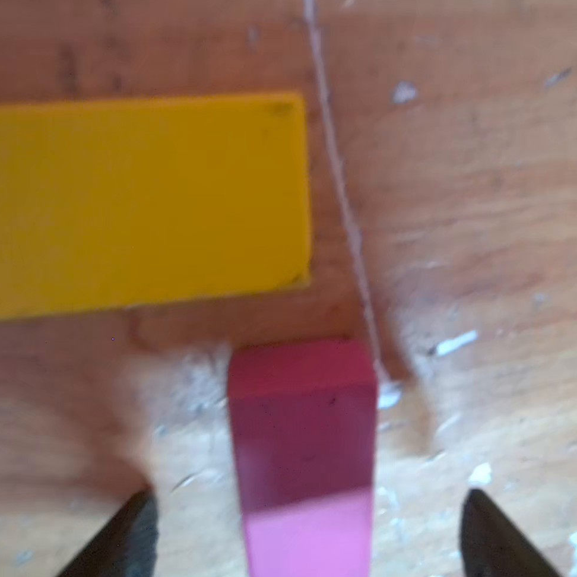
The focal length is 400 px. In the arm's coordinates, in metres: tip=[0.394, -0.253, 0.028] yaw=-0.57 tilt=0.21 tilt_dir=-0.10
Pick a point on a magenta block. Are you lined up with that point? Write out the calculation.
Magenta block: at (302, 472)
Going straight down, the gripper lands at: (307, 511)
Offset right in the picture ≈ -0.003 m
Offset up in the picture ≈ 0.022 m
Picture right, in the arm's axes = (cos(yaw), sin(yaw)) = (cos(-0.57), sin(-0.57)) = (0.842, -0.540)
Picture up, in the arm's axes = (-sin(yaw), cos(yaw)) = (0.540, 0.842)
Move = offset right · picture right + offset up · picture up = -0.003 · (0.842, -0.540) + 0.022 · (0.540, 0.842) = (0.009, 0.020) m
New position = tip + move = (0.394, -0.253) + (0.009, 0.020) = (0.403, -0.233) m
Distance to move = √(0.009² + 0.020²) = 0.022 m
Lined up (within 0.02 m)? 0.022 ≥ 0.02, so no
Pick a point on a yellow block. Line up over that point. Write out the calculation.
Yellow block: at (102, 206)
Going straight down, the gripper lands at: (307, 511)
Offset right in the picture ≈ -0.031 m
Offset up in the picture ≈ 0.071 m
Picture right, in the arm's axes = (cos(yaw), sin(yaw)) = (cos(-0.57), sin(-0.57)) = (0.842, -0.540)
Picture up, in the arm's axes = (-sin(yaw), cos(yaw)) = (0.540, 0.842)
Move = offset right · picture right + offset up · picture up = -0.031 · (0.842, -0.540) + 0.071 · (0.540, 0.842) = (0.012, 0.077) m
New position = tip + move = (0.394, -0.253) + (0.012, 0.077) = (0.406, -0.176) m
Distance to move = √(0.012² + 0.077²) = 0.078 m
Lined up before moving (within 0.02 m)? 0.078 ≥ 0.02, so no
